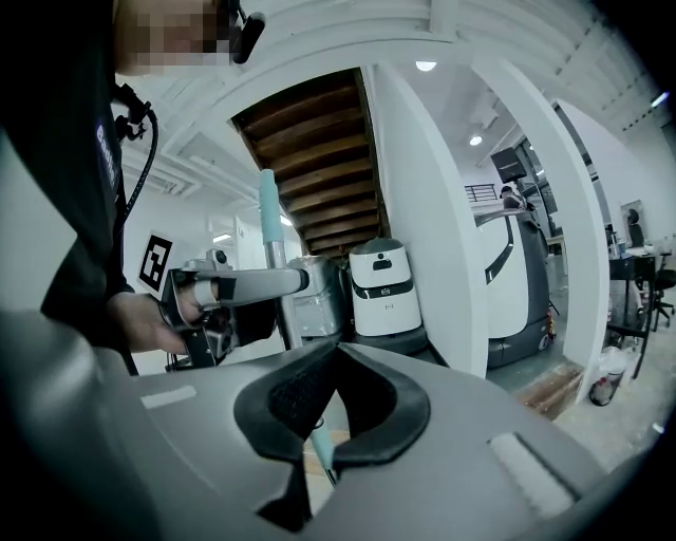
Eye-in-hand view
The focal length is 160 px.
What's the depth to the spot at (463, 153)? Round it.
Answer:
471 cm.
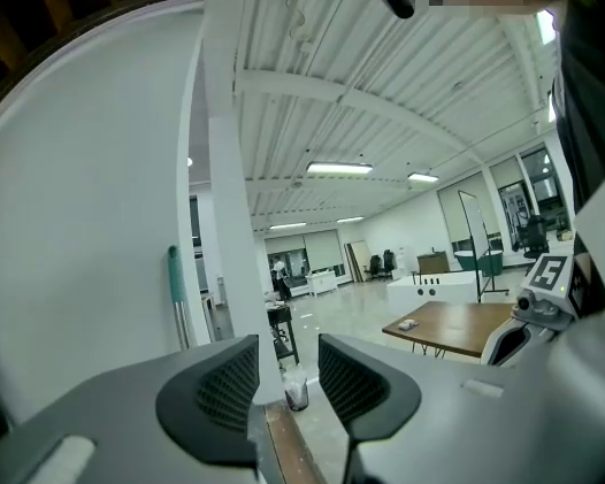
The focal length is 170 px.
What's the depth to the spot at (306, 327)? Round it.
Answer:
321 cm.
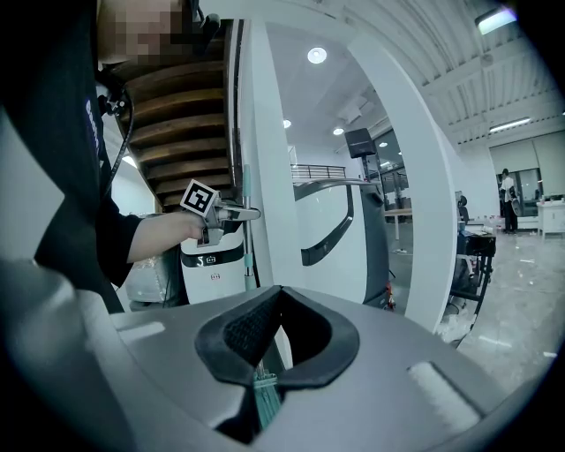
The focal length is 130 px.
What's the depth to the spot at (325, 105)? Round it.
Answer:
404 cm.
